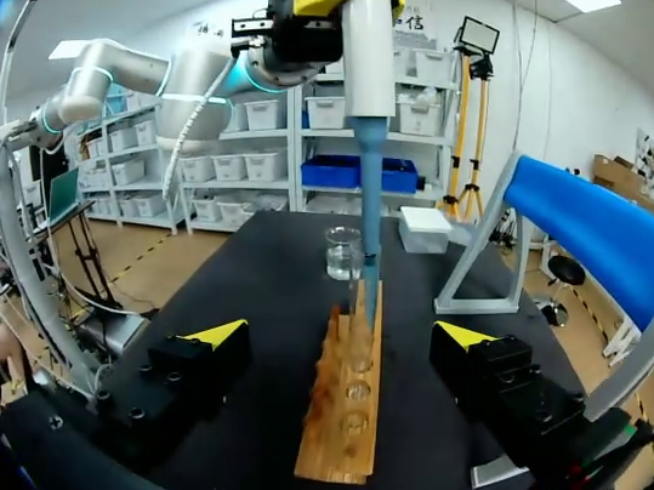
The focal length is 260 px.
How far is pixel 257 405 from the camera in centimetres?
25.0

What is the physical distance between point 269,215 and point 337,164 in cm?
150.9

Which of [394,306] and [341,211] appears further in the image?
[341,211]

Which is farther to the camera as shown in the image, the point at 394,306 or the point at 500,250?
the point at 500,250

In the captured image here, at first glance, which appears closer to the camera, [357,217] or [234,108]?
[357,217]

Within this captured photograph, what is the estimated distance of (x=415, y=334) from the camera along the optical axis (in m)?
0.349

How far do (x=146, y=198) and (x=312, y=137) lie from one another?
2.036 m

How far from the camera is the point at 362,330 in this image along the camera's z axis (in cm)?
18.5

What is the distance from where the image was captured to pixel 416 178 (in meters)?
1.660

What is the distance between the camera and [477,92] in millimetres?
1695

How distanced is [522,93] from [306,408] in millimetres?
2840

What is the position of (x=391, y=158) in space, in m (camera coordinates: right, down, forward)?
(0.580, -0.789, 2.187)

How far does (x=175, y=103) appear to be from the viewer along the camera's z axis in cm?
25.4

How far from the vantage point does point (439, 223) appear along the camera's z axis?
21.54 inches

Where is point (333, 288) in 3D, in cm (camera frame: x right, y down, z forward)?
(1.0, 7.7, 45.6)

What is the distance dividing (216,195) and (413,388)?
2.483 m

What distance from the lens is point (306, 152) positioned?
207.6cm
